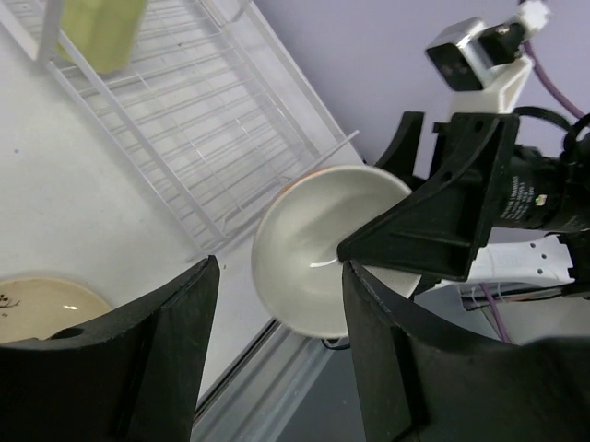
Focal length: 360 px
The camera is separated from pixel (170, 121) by 18.8 inches.
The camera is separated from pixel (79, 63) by 12.8 inches.
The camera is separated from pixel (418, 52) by 24.2 inches.
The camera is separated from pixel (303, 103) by 26.2 inches.
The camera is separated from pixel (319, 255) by 9.9 inches.
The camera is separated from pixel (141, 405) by 3.1 inches.
